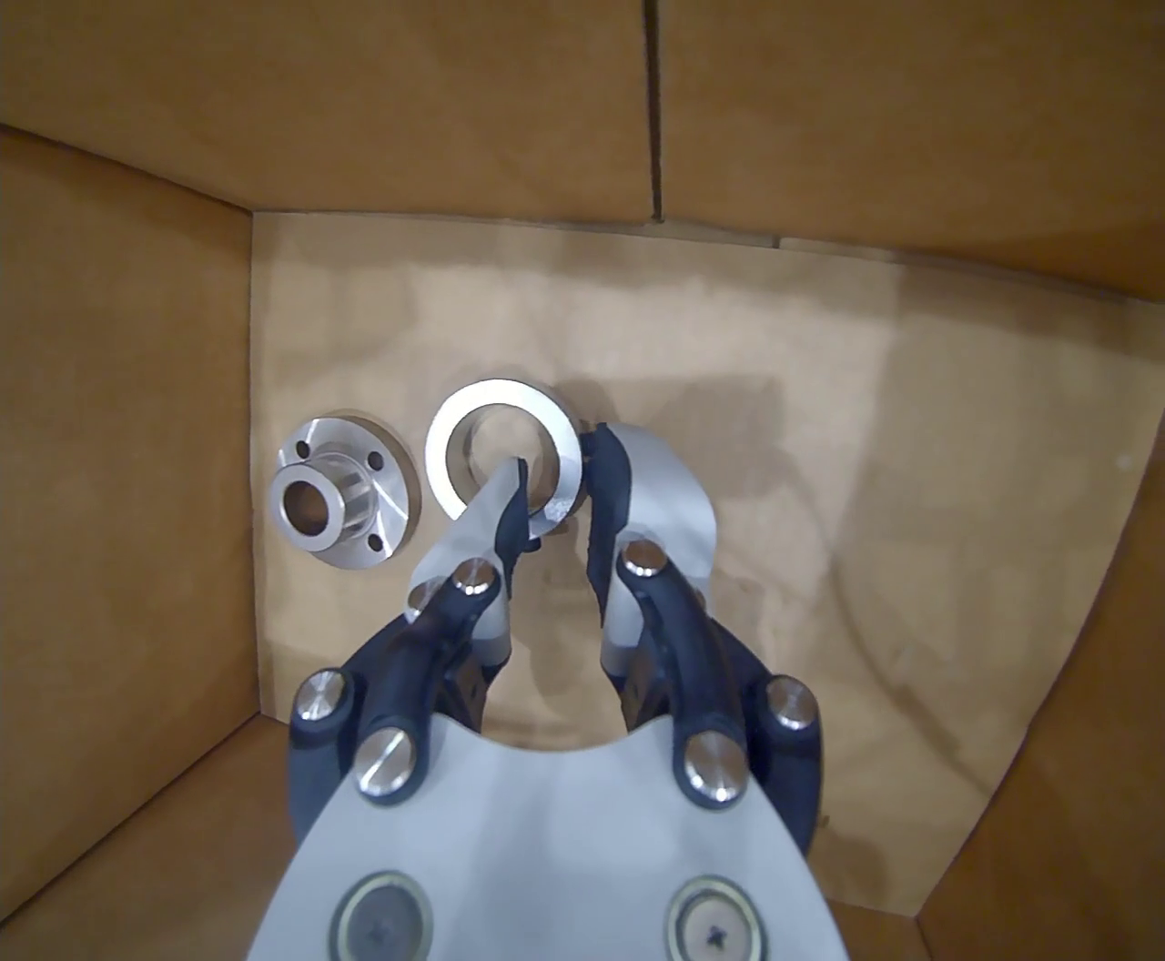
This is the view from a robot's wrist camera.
The width of the flanged hub is 5.6cm.
Looking at the cardboard box and the flanged hub, the camera sits closer to the cardboard box.
